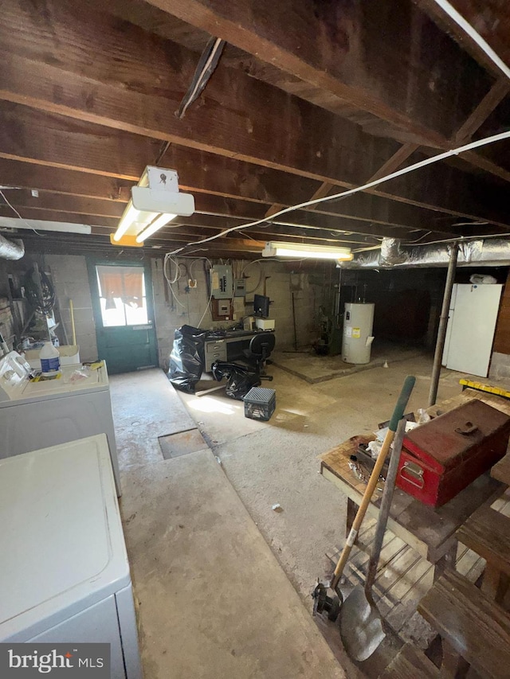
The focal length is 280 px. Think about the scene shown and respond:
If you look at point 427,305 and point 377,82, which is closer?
point 377,82

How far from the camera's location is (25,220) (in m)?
2.04

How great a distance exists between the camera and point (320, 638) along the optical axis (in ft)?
4.30

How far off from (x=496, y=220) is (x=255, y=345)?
305 cm

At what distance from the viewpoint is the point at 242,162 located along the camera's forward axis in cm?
146

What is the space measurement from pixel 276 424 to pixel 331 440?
65 cm

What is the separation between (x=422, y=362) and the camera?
5.57 m

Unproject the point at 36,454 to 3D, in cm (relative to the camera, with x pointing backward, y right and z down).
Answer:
(-120, -95, 50)

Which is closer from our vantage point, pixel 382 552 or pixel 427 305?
pixel 382 552

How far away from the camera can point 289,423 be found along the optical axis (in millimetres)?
3318

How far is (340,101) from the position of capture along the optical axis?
97cm

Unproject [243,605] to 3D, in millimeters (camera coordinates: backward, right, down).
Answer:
(-1439, -60, 1392)

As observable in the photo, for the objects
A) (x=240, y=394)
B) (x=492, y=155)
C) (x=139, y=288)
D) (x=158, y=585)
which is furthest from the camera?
(x=139, y=288)

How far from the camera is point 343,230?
2393mm

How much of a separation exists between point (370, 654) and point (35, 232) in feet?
13.4

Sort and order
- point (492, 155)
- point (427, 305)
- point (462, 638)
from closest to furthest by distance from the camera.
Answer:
point (462, 638), point (492, 155), point (427, 305)

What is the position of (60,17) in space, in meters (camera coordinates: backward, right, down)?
(-0.63, -0.44, -0.73)

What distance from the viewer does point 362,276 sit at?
7.57m

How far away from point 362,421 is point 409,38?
3300mm

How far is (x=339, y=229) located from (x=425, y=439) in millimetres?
1801

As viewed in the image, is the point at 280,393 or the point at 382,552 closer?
the point at 382,552

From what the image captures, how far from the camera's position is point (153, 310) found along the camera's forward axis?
4.86m

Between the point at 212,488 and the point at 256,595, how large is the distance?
2.81 feet
